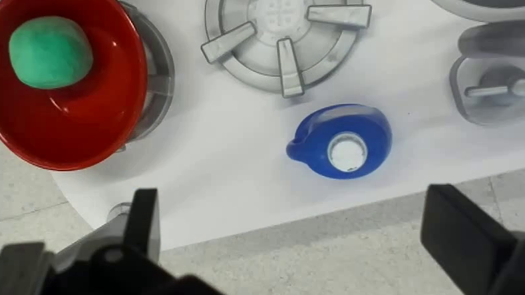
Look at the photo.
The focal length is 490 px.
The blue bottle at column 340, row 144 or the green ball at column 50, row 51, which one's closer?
blue bottle
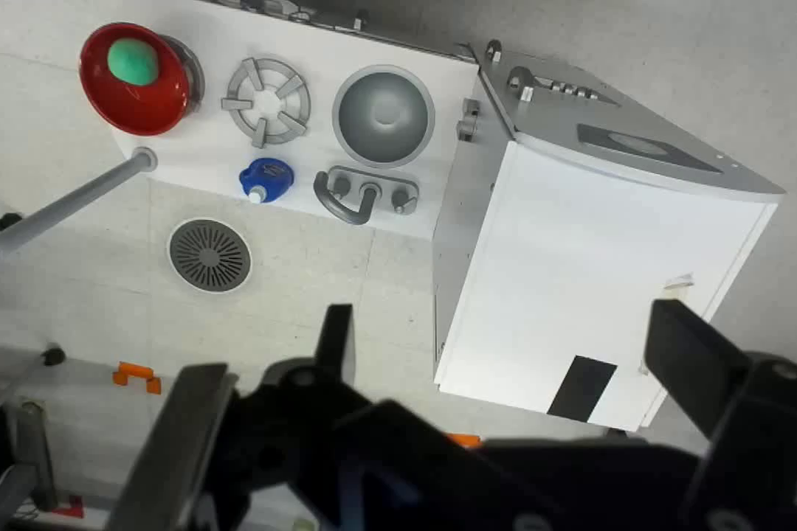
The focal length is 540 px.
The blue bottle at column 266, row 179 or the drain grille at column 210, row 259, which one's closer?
blue bottle
